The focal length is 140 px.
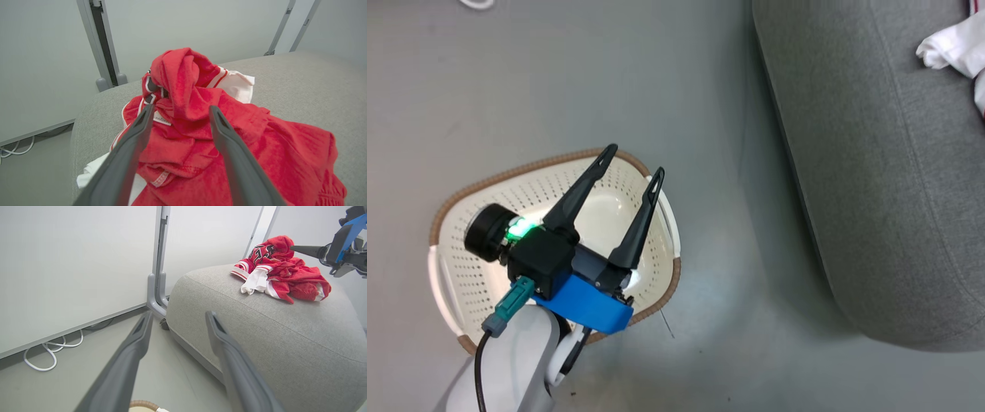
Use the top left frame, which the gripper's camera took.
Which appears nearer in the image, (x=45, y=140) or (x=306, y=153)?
(x=306, y=153)

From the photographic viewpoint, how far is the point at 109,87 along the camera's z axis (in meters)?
0.596

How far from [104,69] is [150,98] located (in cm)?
50.0

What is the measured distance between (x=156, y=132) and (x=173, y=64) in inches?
2.74

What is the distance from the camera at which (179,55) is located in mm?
117

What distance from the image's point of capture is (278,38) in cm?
96.8

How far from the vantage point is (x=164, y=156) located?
0.122 m

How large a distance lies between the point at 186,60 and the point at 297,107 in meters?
0.285

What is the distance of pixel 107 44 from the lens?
498 millimetres

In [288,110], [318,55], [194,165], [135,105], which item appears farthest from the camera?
[318,55]

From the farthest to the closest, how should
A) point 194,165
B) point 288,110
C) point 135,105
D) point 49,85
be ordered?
point 49,85, point 288,110, point 135,105, point 194,165

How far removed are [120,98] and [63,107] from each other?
0.420m

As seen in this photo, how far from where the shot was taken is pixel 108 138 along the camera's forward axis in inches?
8.76

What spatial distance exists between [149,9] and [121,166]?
0.568m

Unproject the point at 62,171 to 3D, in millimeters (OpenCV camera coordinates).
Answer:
(-450, 263, 502)

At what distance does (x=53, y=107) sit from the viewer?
1.698 feet

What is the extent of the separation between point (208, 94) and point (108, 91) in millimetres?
283

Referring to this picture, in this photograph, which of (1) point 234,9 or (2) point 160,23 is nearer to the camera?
(2) point 160,23

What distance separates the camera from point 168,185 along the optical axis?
0.415ft

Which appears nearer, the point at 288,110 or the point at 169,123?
the point at 169,123

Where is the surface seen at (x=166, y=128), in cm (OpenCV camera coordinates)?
(-1.6, 2.6, 13.5)

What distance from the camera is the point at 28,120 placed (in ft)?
1.622

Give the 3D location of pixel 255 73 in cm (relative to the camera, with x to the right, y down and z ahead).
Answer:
(20.6, -7.9, 39.1)
